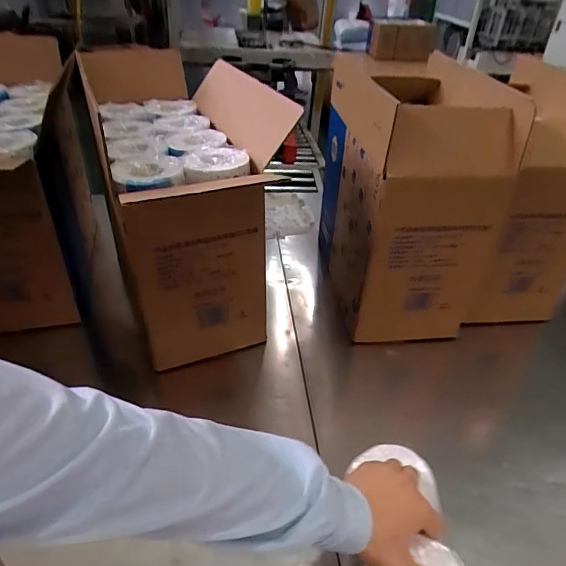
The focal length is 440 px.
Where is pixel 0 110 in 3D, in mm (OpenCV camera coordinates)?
(-466, -285, 730)

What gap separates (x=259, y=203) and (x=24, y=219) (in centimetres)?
37.1

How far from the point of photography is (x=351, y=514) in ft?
1.142

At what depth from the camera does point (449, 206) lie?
667 millimetres

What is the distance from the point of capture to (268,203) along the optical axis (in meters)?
1.267

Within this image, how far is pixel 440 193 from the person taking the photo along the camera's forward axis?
648 mm

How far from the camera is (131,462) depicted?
0.250 m

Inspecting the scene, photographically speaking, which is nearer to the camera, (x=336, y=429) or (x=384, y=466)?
(x=384, y=466)

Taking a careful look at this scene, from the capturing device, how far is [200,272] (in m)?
0.671

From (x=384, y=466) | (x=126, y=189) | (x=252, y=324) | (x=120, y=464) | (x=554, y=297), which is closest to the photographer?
(x=120, y=464)

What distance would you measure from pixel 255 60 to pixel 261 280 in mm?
1501

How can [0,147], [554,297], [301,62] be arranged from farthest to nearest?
1. [301,62]
2. [554,297]
3. [0,147]

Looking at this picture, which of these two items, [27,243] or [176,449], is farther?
[27,243]

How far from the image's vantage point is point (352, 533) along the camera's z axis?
34.8 cm

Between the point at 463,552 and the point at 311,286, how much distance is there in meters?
0.646

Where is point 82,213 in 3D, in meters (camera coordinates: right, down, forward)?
(-0.443, -0.154, 0.981)

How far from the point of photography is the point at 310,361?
87.6 centimetres

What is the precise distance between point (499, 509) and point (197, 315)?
517mm

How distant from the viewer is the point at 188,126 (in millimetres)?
772

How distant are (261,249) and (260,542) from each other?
0.452 metres

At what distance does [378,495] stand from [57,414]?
0.292m

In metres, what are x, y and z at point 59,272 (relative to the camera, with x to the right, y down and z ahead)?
(-0.363, -0.017, 0.719)

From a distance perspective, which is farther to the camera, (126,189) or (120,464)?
(126,189)
